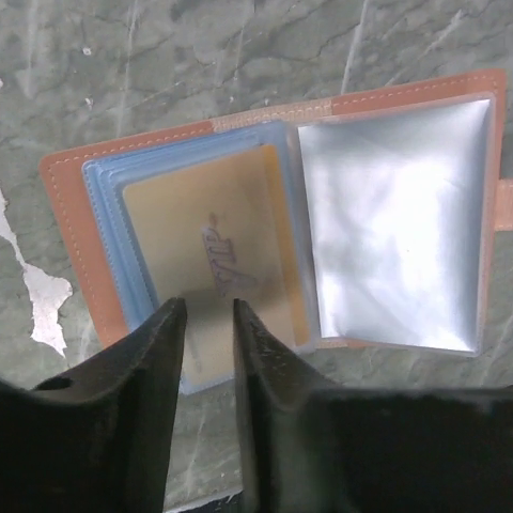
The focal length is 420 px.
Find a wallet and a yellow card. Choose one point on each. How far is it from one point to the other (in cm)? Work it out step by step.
Wallet: pixel (361, 203), depth ~ 14.9 cm
Yellow card: pixel (212, 229), depth ~ 14.7 cm
Difference across the image ~ 5.4 cm
Depth difference = 14.9 - 14.7 = 0.2 cm
Total distance = sqrt(difference across the image**2 + depth difference**2) = sqrt(5.4**2 + 0.2**2) = 5.4 cm
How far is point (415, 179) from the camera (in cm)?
14.0
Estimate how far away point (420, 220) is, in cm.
14.5
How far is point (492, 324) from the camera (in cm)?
21.4
